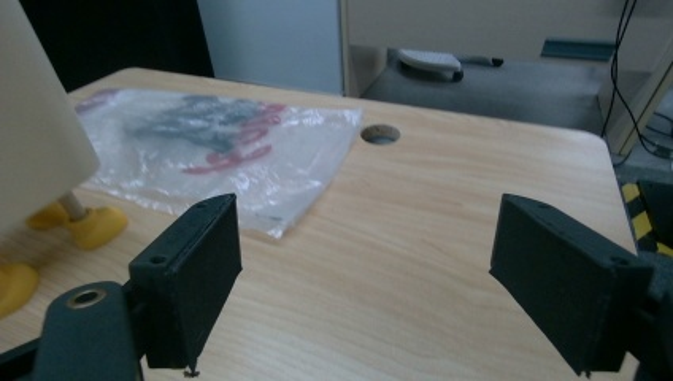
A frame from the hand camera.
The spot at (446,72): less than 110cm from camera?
nope
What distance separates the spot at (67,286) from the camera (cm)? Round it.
That's 28cm.
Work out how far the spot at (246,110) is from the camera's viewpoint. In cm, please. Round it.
It's about 50cm away.
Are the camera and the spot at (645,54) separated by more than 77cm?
yep
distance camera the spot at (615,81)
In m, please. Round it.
1.14m.
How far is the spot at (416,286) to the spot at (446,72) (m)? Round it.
My estimate is 1.88m.
